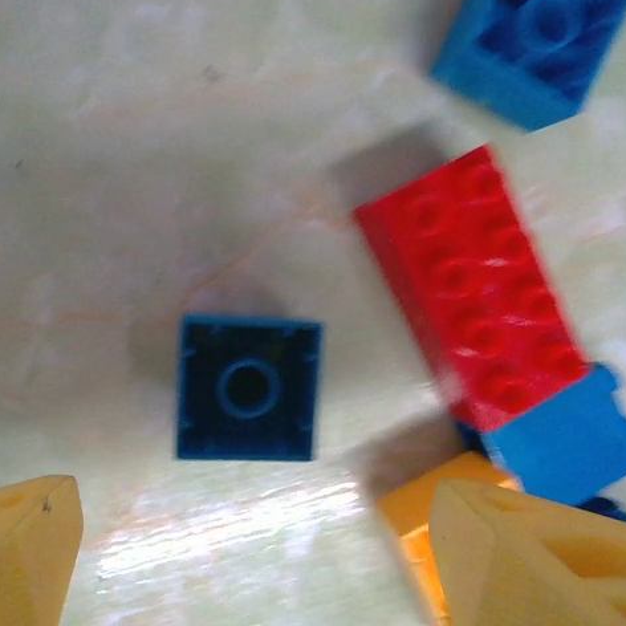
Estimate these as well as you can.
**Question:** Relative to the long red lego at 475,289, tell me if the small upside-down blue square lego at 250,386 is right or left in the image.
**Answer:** Left

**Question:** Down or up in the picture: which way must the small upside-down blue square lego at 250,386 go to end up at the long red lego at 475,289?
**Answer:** Up

